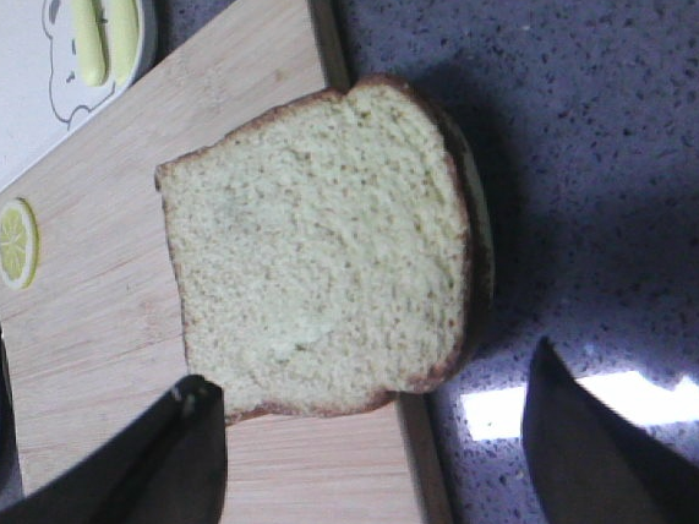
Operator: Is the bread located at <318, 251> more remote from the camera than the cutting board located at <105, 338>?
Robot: Nope
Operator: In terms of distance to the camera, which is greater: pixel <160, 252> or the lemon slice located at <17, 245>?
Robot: The lemon slice located at <17, 245>
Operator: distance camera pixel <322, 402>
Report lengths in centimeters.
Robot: Roughly 20.9 centimeters
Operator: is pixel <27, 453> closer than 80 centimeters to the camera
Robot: Yep
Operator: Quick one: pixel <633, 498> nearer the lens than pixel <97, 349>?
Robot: Yep
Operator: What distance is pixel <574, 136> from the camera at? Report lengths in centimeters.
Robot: Roughly 18.5 centimeters
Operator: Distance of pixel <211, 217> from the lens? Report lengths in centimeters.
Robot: Roughly 24.5 centimeters
